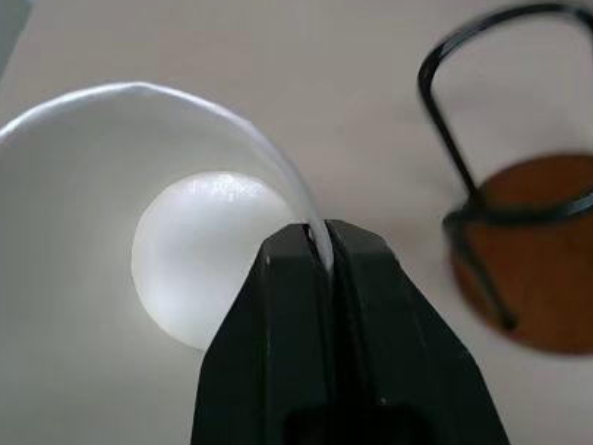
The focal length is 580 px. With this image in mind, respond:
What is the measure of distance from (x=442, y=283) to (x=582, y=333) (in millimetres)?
68

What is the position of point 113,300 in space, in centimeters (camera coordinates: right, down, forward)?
(-4.6, 2.0, 14.3)

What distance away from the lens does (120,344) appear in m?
0.139

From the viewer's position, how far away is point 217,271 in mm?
144

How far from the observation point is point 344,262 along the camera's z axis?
3.04 inches

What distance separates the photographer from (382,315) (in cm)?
6.9

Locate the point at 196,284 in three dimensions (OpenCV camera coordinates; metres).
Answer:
(-0.025, 0.016, 0.146)

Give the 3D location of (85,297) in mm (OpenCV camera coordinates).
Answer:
(-50, 18, 136)

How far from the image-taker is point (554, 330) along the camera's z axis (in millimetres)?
267

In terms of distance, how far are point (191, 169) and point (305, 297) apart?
0.074m

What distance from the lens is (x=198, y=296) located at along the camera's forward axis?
14.6cm

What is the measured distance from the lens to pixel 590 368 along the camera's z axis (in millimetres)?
262

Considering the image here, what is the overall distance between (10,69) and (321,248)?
0.737 meters

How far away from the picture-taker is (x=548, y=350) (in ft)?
0.871

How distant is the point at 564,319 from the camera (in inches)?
10.48
